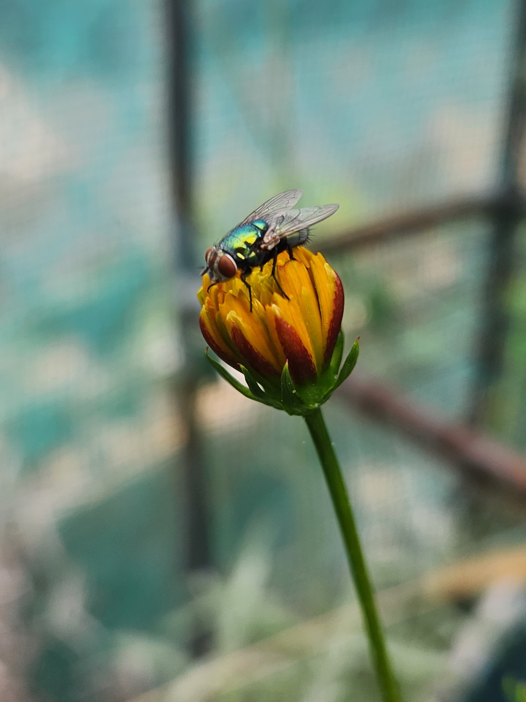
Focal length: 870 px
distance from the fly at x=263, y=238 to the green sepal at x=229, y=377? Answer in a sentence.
The fly at x=263, y=238 and the green sepal at x=229, y=377 sit about 14 mm from each other.

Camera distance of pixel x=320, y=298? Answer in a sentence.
Pixel x=320, y=298 appears at a camera distance of 55 mm.

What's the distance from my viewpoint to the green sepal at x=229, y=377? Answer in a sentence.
From where the picture was taken, the green sepal at x=229, y=377 is about 54 mm away.

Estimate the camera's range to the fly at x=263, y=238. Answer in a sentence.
The depth of the fly at x=263, y=238 is 63 mm.

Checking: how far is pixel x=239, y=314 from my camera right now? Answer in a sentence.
As far as I can tell, pixel x=239, y=314 is 55 mm from the camera.

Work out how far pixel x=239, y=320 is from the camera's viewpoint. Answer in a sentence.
The photo places pixel x=239, y=320 at a depth of 54 mm.

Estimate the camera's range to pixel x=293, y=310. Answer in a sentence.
Pixel x=293, y=310 lies at roughly 55 mm from the camera.

